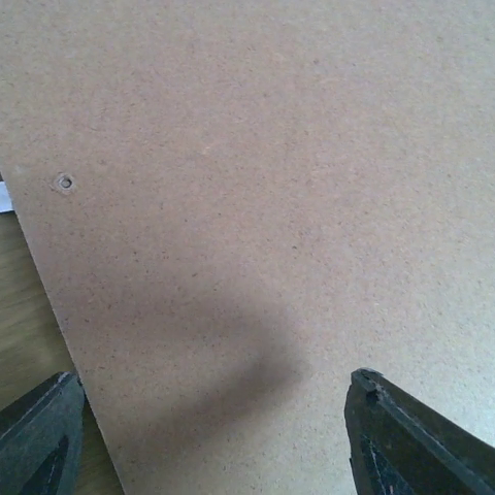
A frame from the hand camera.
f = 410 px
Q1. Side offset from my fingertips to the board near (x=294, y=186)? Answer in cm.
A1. Right: 2.7 cm.

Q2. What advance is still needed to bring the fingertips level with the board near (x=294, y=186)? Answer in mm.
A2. 60 mm.

